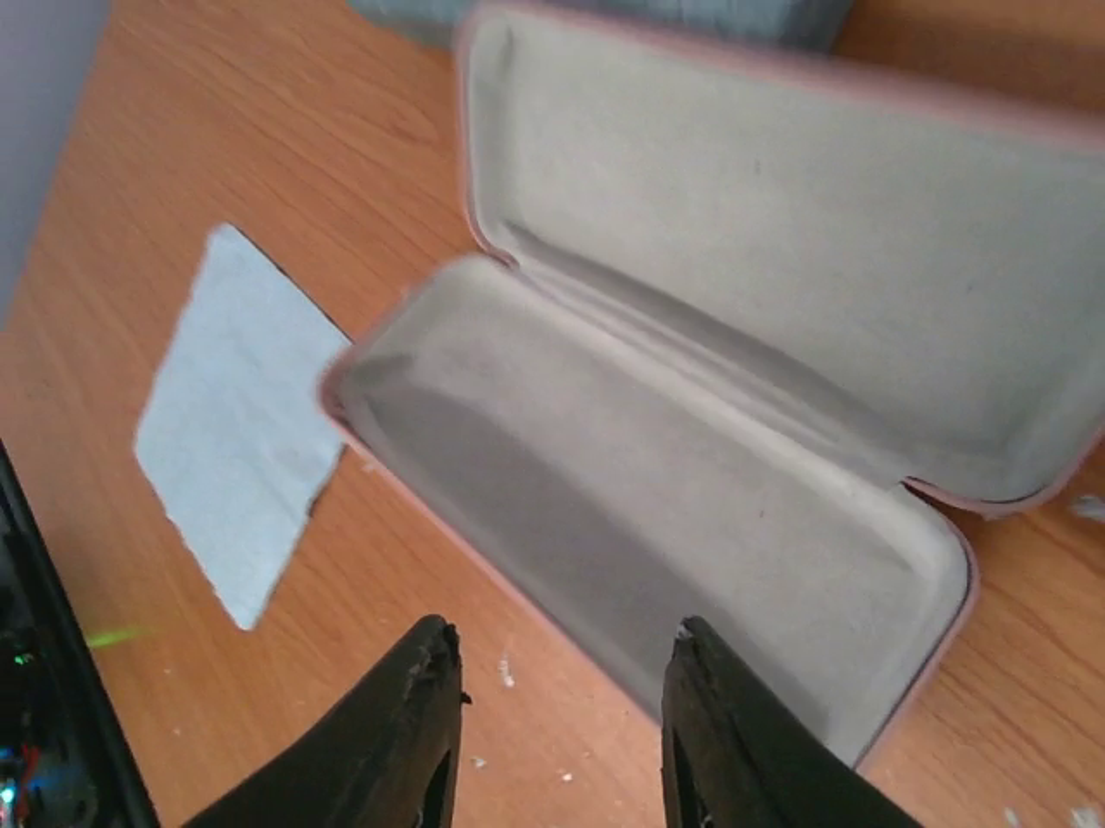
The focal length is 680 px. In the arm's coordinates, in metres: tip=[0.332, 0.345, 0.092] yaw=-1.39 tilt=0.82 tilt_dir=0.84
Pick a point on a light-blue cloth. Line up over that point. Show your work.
Light-blue cloth: at (235, 444)
Where the gripper would land: (732, 587)
Offset right in the picture ≈ -0.227 m
Offset up in the picture ≈ 0.045 m
Picture right, in the arm's axes = (cos(yaw), sin(yaw)) = (cos(-1.39), sin(-1.39)) = (0.180, -0.984)
Picture up, in the arm's axes = (-sin(yaw), cos(yaw)) = (0.984, 0.180)
Move = offset right * picture right + offset up * picture up = -0.227 * (0.180, -0.984) + 0.045 * (0.984, 0.180) = (0.003, 0.231) m
New position = tip + move = (0.332, 0.345) + (0.003, 0.231) = (0.335, 0.576) m
Distance to move = sqrt(0.003^2 + 0.231^2) = 0.231 m
Lined up already (within 0.02 m)? 0.231 >= 0.02, so no
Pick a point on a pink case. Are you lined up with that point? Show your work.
Pink case: at (650, 314)
Where the gripper would land: (732, 587)
Offset right in the picture ≈ -0.019 m
Offset up in the picture ≈ 0.067 m
Picture right, in the arm's axes = (cos(yaw), sin(yaw)) = (cos(-1.39), sin(-1.39)) = (0.180, -0.984)
Picture up, in the arm's axes = (-sin(yaw), cos(yaw)) = (0.984, 0.180)
Move = offset right * picture right + offset up * picture up = -0.019 * (0.180, -0.984) + 0.067 * (0.984, 0.180) = (0.063, 0.031) m
New position = tip + move = (0.332, 0.345) + (0.063, 0.031) = (0.395, 0.376) m
Distance to move = sqrt(0.063^2 + 0.031^2) = 0.070 m
Lined up (within 0.02 m)? 0.070 >= 0.02, so no
